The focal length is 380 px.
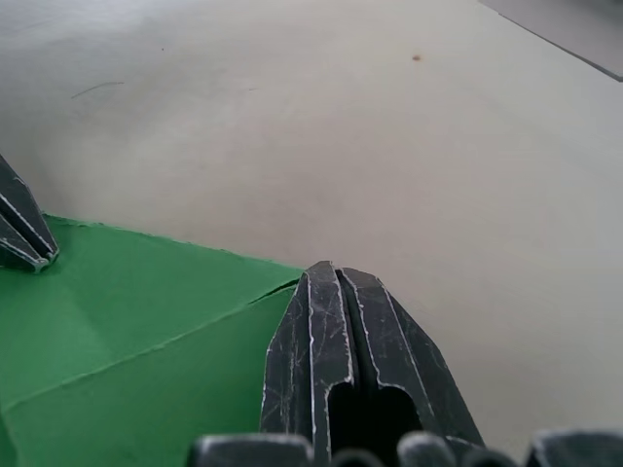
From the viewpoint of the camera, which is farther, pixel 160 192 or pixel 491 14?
pixel 491 14

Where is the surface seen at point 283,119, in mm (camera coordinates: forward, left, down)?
(149, 11, -44)

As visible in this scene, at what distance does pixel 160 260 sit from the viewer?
4.09 inches

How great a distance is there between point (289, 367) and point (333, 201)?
73 mm

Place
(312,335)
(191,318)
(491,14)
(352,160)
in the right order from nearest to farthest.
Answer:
1. (312,335)
2. (191,318)
3. (352,160)
4. (491,14)

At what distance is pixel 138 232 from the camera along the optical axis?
11.1cm

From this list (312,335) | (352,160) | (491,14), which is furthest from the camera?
(491,14)

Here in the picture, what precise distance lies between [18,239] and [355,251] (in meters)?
0.099

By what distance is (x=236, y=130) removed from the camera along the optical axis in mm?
144

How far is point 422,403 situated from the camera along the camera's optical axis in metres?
0.056

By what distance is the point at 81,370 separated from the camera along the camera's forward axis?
0.285 feet

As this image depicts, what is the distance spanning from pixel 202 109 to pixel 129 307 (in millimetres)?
87

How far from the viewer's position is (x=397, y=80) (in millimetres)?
169

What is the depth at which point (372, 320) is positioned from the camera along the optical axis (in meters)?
0.067

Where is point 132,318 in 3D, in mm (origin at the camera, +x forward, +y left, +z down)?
(94, 45, 22)

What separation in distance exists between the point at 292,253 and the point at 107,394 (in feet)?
0.194

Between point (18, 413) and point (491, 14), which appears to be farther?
point (491, 14)

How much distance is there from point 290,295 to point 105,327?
0.046 m

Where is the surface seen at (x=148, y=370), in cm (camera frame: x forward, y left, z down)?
(8.7, 3.8, 3.2)

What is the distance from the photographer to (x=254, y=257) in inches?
4.62

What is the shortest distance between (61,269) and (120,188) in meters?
0.035

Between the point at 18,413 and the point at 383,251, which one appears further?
the point at 383,251

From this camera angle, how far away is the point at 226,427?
82mm
